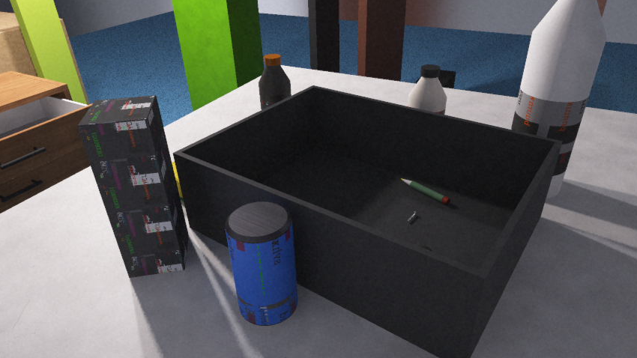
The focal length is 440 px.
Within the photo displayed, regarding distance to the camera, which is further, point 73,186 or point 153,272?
point 73,186

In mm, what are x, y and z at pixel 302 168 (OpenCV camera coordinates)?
(-28, -19, 758)

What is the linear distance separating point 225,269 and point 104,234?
199mm

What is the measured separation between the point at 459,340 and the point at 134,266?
379 mm

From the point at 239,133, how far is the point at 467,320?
40.3cm

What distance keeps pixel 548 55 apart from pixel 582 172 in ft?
0.85

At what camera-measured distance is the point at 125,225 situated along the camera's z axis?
50.5cm

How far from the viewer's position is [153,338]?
1.527 ft

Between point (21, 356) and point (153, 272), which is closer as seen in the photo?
point (21, 356)

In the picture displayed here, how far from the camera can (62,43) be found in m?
2.20

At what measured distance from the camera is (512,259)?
1.586ft

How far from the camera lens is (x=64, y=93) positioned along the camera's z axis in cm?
144.8

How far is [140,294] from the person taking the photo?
52.0 cm

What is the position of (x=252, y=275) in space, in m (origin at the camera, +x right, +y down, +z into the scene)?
(-0.065, 0.094, 0.433)

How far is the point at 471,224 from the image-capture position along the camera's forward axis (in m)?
0.61

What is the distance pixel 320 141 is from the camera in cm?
80.8

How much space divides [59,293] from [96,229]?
0.404ft

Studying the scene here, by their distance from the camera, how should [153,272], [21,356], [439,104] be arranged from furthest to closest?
1. [439,104]
2. [153,272]
3. [21,356]

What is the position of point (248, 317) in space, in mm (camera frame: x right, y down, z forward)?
(-75, 148, 470)

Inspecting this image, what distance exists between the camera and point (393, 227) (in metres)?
0.61

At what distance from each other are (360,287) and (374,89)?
0.72 meters

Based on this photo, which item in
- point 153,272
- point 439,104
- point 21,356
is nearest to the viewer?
point 21,356
